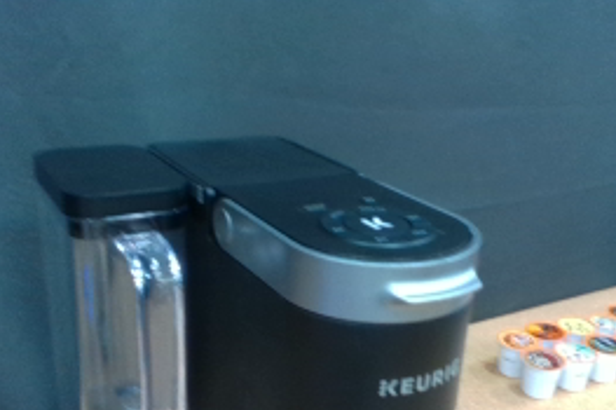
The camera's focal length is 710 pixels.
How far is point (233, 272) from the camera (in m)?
0.439
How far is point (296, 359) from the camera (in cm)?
39.4
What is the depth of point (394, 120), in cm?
75.2
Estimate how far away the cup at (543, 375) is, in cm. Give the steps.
Physical size ≈ 5.4 cm
Edges: (543, 350), (543, 397)
Size in the image = 397 − 350 = 47 px
Depth = focal length × physical size / size in the image = 710 × 5.4 / 47 = 81.6 cm
